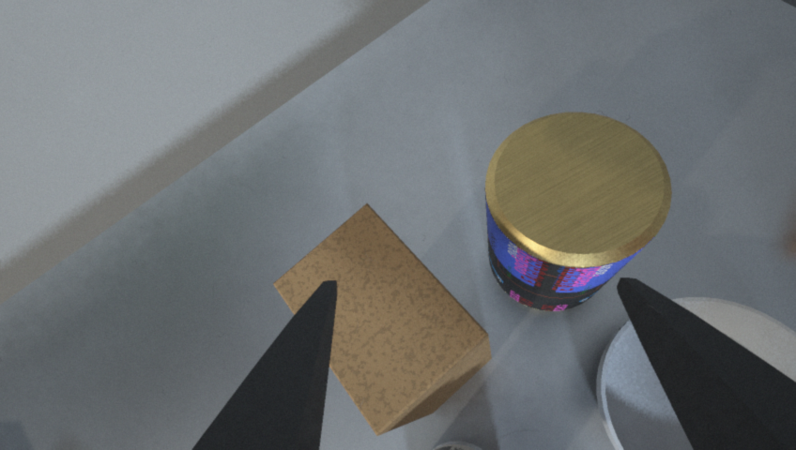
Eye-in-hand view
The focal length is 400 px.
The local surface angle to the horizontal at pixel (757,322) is 85°.
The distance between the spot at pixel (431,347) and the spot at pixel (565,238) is 7 centimetres.
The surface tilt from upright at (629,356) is 90°.
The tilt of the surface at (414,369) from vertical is 90°.
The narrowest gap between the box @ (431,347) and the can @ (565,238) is 4 centimetres.
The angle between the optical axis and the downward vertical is 25°.
